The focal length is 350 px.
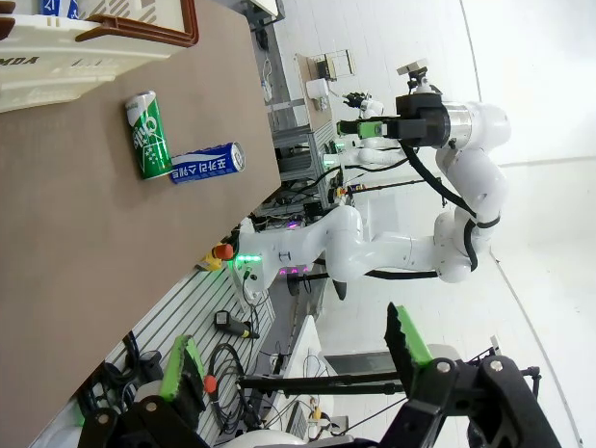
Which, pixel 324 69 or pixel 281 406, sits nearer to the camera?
pixel 281 406

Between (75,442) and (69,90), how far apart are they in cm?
49.2

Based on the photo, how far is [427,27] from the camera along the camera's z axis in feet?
11.144

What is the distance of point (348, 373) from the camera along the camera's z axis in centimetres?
110.6

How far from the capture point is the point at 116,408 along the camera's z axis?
1.610 ft

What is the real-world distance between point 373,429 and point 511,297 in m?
2.061

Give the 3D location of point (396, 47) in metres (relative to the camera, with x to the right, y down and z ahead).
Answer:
(1.143, -2.074, 3.636)

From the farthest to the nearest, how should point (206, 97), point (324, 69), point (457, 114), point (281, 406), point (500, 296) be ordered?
point (500, 296) → point (324, 69) → point (281, 406) → point (206, 97) → point (457, 114)

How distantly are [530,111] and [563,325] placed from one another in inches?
94.43

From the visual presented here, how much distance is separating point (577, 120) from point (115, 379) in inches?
183.16

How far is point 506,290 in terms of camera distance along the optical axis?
3.254 m

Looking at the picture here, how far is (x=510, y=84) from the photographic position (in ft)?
10.700

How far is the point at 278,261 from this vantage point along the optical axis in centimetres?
106.1

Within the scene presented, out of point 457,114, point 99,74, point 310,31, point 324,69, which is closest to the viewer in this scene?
point 99,74

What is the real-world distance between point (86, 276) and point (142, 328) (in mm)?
316

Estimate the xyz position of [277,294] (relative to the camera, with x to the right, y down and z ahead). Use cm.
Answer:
(-20.5, 70.8, 347.4)

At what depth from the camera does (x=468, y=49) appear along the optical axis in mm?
3315

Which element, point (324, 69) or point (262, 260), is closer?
point (262, 260)

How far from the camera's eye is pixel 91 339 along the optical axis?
37.7 cm

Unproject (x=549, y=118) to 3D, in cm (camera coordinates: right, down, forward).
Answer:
(292.1, -125.8, 319.9)

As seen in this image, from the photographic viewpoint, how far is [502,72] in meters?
3.255

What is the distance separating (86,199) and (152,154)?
0.130 meters
